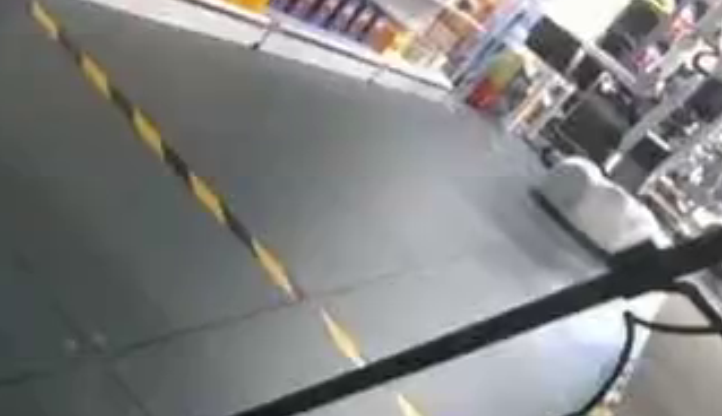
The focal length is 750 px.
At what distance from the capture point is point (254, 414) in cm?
71.1

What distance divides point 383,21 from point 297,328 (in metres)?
2.23

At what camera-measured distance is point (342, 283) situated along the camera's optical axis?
1488 mm

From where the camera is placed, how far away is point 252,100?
210.5 cm

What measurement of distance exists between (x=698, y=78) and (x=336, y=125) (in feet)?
6.27

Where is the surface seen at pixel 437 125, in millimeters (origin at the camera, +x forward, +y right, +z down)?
(3943, 371, -408)

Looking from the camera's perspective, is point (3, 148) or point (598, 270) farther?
point (598, 270)

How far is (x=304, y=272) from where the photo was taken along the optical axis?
1.40 meters

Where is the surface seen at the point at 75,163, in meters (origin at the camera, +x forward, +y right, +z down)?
(1.154, -0.454, -0.071)

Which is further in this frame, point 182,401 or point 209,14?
point 209,14

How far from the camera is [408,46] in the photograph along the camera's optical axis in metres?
3.70

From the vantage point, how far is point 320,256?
1.52 m

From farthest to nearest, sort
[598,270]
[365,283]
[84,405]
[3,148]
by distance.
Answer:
[598,270], [365,283], [3,148], [84,405]

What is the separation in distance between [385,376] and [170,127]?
3.406 ft

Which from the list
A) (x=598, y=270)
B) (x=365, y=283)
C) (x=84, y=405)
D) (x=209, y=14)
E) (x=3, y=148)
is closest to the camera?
(x=84, y=405)

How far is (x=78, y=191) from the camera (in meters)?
1.09

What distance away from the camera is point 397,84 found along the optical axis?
3880 mm

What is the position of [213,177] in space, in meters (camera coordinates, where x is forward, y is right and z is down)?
(1.481, -0.296, -0.060)

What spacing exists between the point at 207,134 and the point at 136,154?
337mm

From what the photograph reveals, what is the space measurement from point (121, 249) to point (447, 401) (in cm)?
66.0

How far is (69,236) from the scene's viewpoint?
973 millimetres

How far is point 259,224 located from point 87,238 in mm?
472

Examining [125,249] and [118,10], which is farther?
[118,10]
